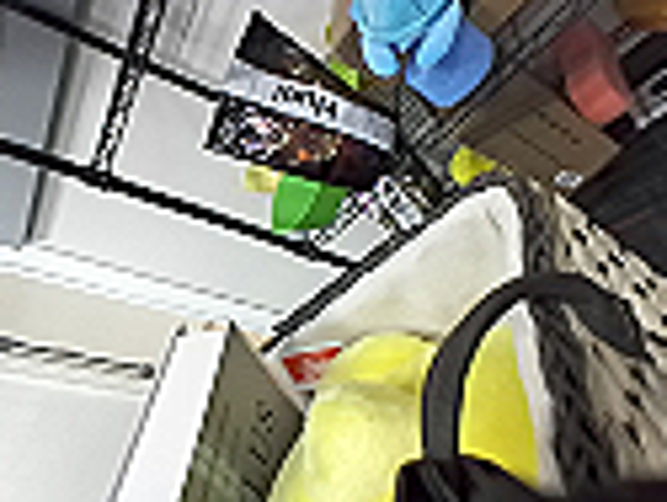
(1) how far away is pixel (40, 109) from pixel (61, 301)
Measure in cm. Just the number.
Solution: 69.9
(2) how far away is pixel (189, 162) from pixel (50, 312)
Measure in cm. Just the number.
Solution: 73.8
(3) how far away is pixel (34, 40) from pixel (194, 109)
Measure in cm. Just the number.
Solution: 22.2
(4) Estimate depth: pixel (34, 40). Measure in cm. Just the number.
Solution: 63.7
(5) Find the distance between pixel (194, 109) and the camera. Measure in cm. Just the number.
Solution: 77.3
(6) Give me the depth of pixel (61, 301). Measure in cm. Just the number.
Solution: 126.9
